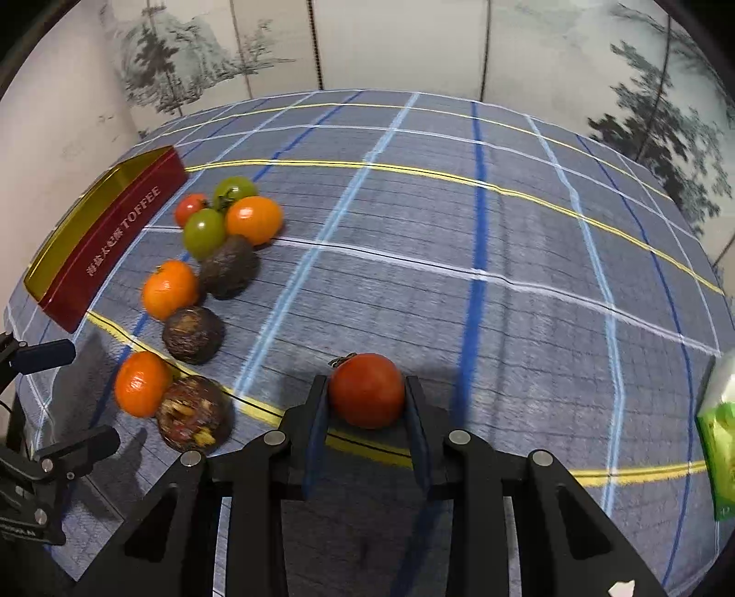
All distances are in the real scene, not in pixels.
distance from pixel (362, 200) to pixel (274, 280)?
Just about 4 inches.

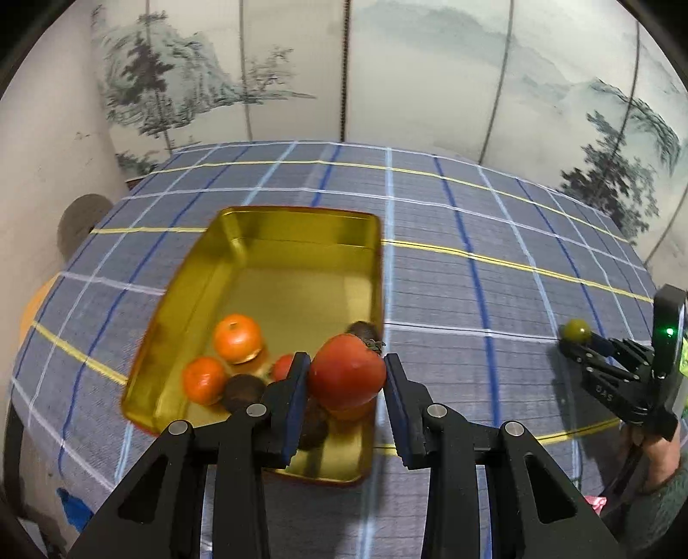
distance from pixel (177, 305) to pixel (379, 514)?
Just about 9 inches.

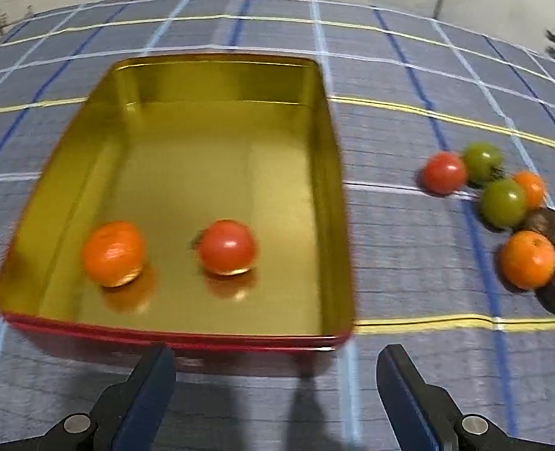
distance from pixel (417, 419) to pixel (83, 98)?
Just about 15 inches.

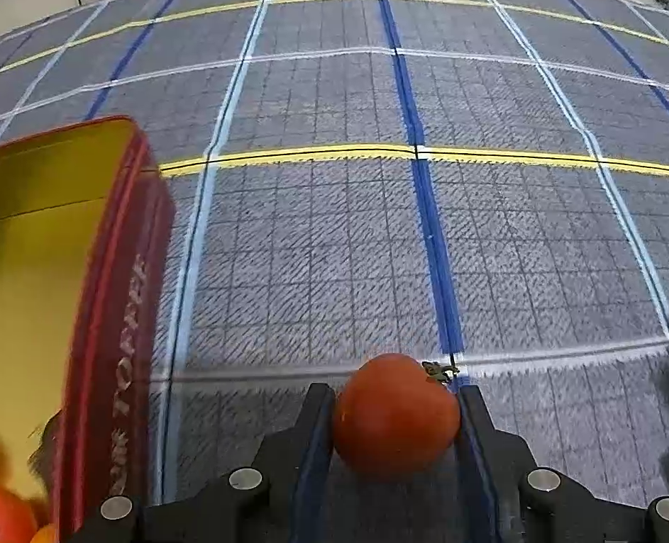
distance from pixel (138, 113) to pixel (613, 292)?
Just about 11 inches.

